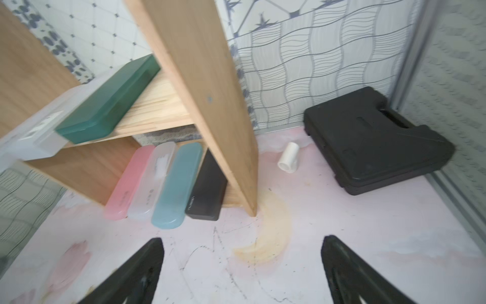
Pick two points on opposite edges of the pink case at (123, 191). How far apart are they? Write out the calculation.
Actual span: about 21.4 cm
Edge pixels: (112, 220), (142, 146)
Span in the image = sqrt((142 - 112)^2 + (220 - 146)^2) = 80 px
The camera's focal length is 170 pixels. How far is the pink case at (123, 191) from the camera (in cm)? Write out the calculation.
Depth = focal length * actual span / span in the image = 170 * 21.4 / 80 = 45.5 cm
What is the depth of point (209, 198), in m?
0.35
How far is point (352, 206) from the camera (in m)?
0.34
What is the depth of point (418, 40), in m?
0.38
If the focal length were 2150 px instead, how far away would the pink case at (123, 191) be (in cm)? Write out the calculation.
Depth = focal length * actual span / span in the image = 2150 * 21.4 / 80 = 575.1 cm
